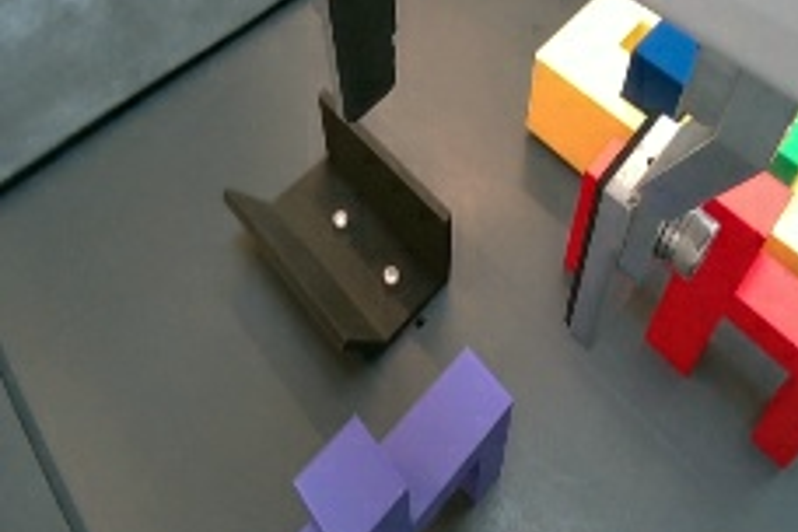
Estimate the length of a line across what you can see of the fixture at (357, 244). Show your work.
Real span ≈ 12.1 cm
Edges: (296, 182), (422, 309)
Span in pixels = sqrt((422 - 296)^2 + (309 - 182)^2) = 179 px
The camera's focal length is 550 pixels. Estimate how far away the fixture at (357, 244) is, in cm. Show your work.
Distance from the camera = focal length * real span / span in pixels = 550 * 12.1 / 179 = 37.2 cm
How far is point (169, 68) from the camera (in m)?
0.44
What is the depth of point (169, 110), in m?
0.43
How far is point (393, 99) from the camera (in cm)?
44.0
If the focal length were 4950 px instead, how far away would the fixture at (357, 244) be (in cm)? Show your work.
Distance from the camera = focal length * real span / span in pixels = 4950 * 12.1 / 179 = 334.6 cm
